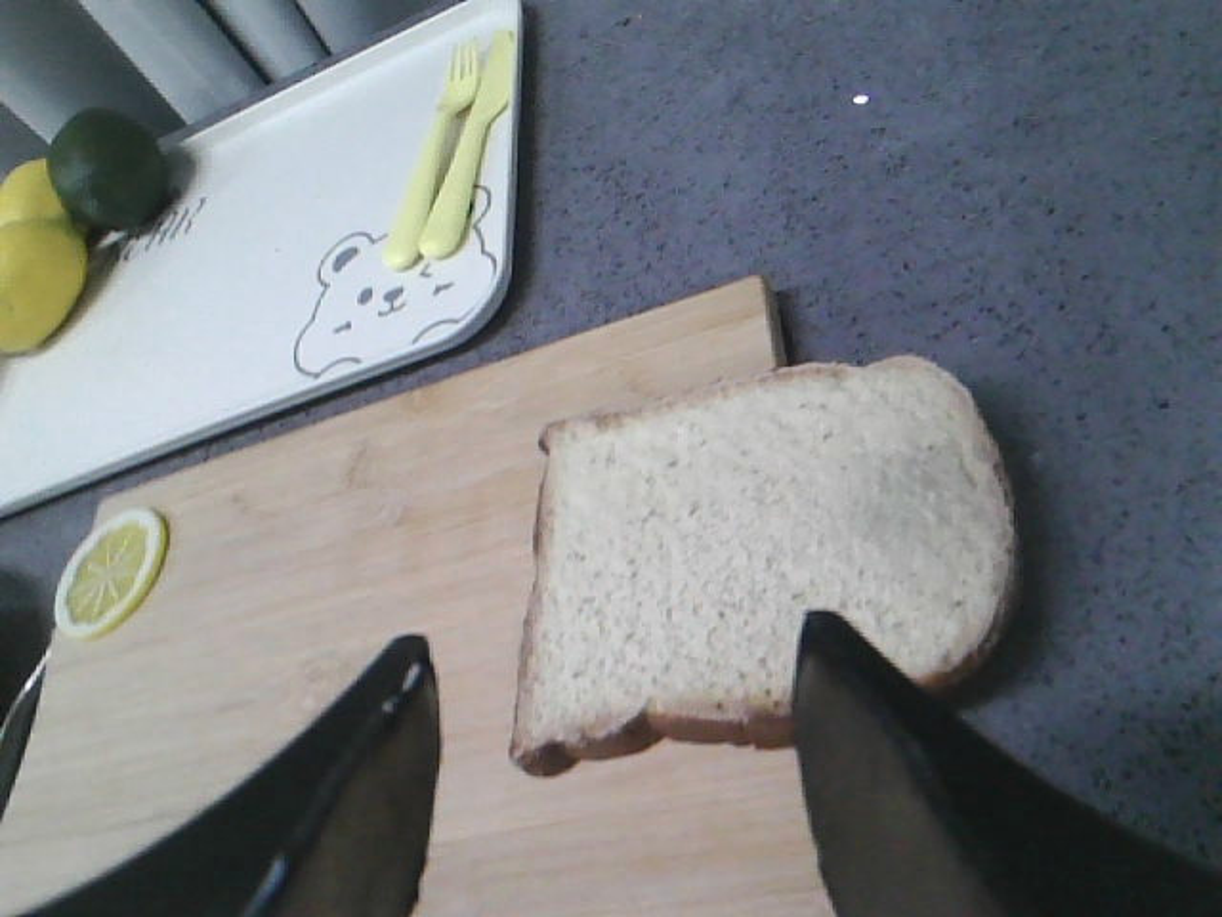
which is deeper the lemon located at column 111, row 572 or the lime located at column 107, row 167
Reply in plain English.
Answer:
Of the lemon located at column 111, row 572 and the lime located at column 107, row 167, the camera is farther from the lime.
Could you tell me whether the thick bread would fit into a gap 70 millimetres wide? Answer yes or no.
Answer:
no
